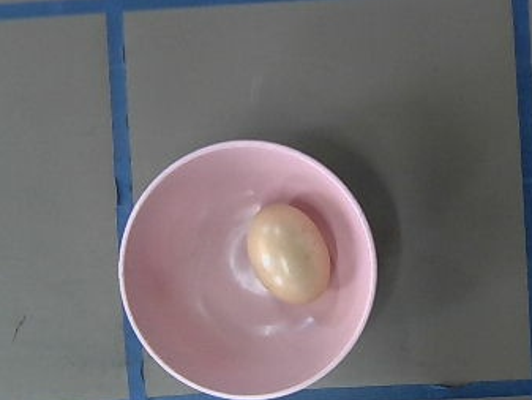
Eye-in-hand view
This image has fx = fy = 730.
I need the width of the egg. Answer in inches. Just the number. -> 1.6
